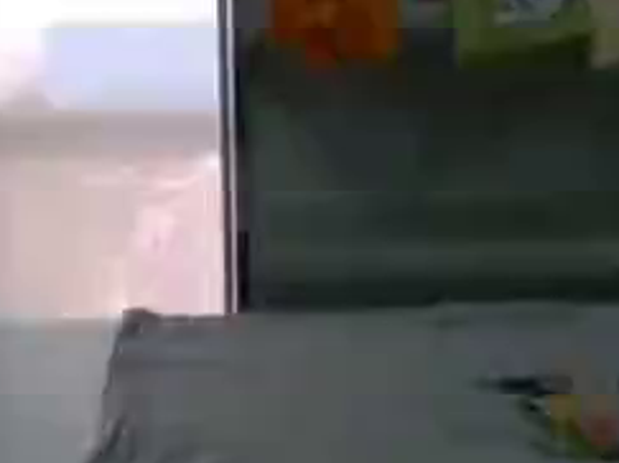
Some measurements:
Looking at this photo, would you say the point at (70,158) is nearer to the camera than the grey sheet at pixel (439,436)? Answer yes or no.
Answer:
no
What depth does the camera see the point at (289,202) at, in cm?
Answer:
around 165.1 cm
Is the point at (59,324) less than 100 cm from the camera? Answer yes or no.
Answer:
yes
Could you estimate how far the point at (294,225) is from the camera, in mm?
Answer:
around 1487 mm
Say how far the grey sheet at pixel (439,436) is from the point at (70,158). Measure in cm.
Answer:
around 146.7 cm
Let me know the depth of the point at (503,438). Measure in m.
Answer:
around 0.501 m
